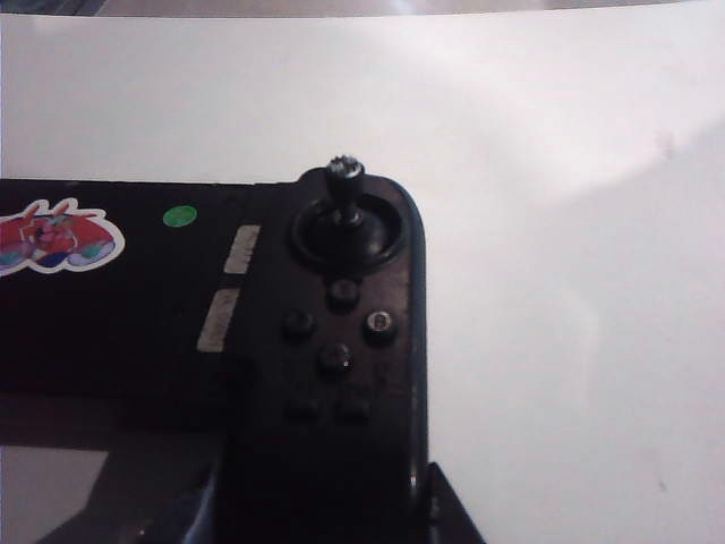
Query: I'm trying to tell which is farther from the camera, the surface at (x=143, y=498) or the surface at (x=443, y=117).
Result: The surface at (x=443, y=117)
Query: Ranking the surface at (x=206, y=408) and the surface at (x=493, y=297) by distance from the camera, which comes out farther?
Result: The surface at (x=493, y=297)
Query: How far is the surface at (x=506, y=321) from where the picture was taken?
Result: About 16.1 cm
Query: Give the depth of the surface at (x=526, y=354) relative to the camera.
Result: About 15.4 cm
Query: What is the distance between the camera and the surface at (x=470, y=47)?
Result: About 26.0 cm
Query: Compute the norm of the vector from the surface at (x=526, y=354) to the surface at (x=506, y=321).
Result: About 1.2 cm
